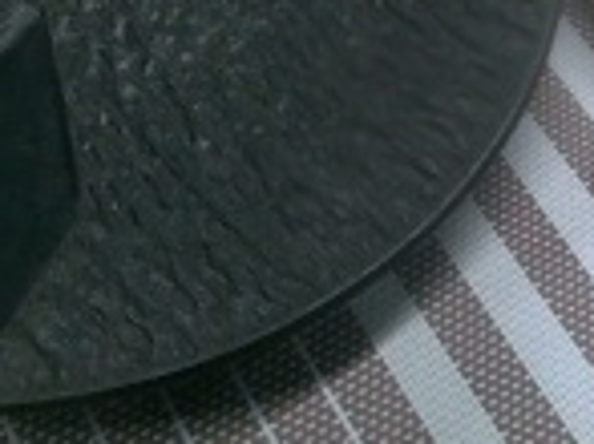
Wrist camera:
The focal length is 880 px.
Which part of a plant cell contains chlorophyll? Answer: The chloroplast
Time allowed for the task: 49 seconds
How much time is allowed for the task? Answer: The task is allowed 49 seconds.
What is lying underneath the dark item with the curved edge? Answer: A striped woven surface
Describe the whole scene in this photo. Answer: A dark, rough-textured round object with a thin rim fills most of the view, with a smooth dark angular shape at the left edge. Beneath it is a woven surface with pale and brownish stripes running diagonally.
Tell me the distance between the camera and the striped mat at 567,437. Answer in inches. Answer: 6.5 in
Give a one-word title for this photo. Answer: Textures
